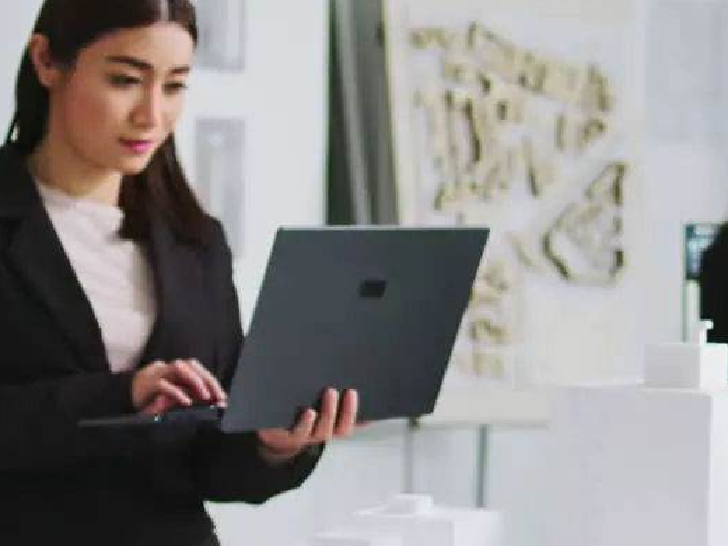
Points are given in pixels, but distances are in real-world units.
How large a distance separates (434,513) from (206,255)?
3.49 ft

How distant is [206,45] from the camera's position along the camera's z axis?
5.49 m

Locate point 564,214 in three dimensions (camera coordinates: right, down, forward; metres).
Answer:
(0.58, -0.17, 6.63)

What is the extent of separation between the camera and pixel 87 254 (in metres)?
2.70

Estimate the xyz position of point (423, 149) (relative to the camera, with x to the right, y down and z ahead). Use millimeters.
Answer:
(157, -327, 6110)

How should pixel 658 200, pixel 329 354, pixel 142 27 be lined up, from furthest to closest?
1. pixel 658 200
2. pixel 142 27
3. pixel 329 354

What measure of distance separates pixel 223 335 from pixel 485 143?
11.9ft

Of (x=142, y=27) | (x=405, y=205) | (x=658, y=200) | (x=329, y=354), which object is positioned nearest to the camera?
(x=329, y=354)

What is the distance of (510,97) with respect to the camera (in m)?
6.39

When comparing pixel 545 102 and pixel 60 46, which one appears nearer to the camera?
pixel 60 46

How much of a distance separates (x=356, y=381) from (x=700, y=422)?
449 mm

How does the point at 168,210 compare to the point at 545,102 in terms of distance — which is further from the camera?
the point at 545,102

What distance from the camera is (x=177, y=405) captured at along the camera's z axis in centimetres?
248

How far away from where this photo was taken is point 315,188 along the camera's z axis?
232 inches

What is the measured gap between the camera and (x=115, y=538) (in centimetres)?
257

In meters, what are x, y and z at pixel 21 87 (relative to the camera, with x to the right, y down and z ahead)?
(-0.40, -0.22, 2.70)

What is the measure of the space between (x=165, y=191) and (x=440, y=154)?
11.2 ft

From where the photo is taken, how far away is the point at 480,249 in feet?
7.42

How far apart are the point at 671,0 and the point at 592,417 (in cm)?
598

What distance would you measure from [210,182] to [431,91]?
2.89ft

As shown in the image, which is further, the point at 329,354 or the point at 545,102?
the point at 545,102

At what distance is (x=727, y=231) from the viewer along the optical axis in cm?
338

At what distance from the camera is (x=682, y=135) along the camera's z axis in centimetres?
789
